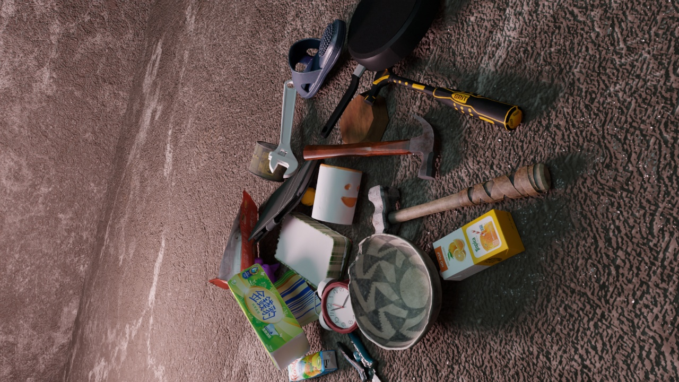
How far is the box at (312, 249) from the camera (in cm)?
101.1
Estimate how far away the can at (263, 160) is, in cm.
115.2
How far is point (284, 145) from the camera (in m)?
1.116
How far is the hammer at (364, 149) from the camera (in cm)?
88.9
